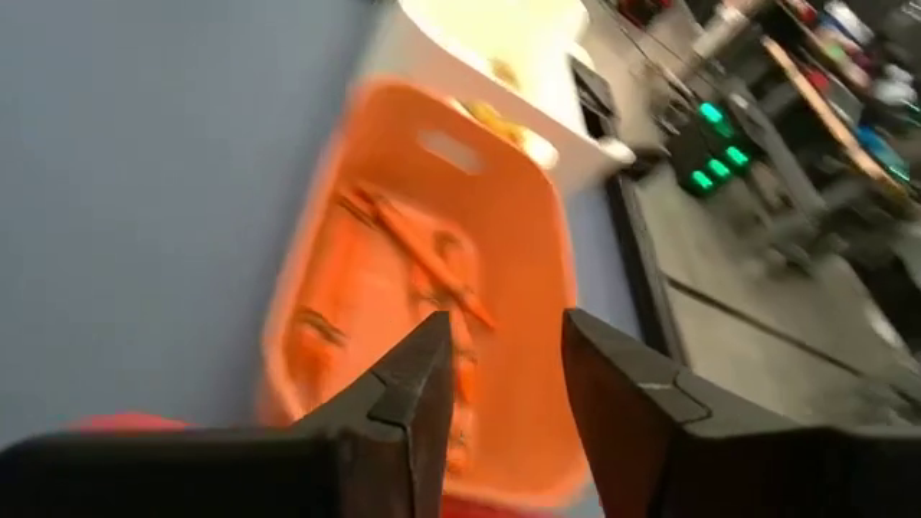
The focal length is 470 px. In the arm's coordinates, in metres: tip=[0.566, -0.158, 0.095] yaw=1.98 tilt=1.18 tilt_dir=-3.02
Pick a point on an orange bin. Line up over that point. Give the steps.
Orange bin: at (430, 288)
Spot straight below the gripper: (349, 451)
Gap right in the image ~ 0.022 m
Gap up in the image ~ 0.076 m
Image right, in the arm's axes = (cos(yaw), sin(yaw)) = (cos(1.98), sin(1.98)) = (-0.398, 0.917)
Image up, in the arm's axes = (-sin(yaw), cos(yaw)) = (-0.917, -0.398)
Move = gap right * image right + gap up * image up = 0.022 * (-0.398, 0.917) + 0.076 * (-0.917, -0.398) = (-0.078, -0.010) m
Target = tip + move = (0.566, -0.158) + (-0.078, -0.010) = (0.488, -0.168) m
Distance to move = sqrt((-0.078)**2 + (-0.010)**2) = 0.079 m
Lined up already (within 0.02 m)? 0.079 >= 0.02, so no
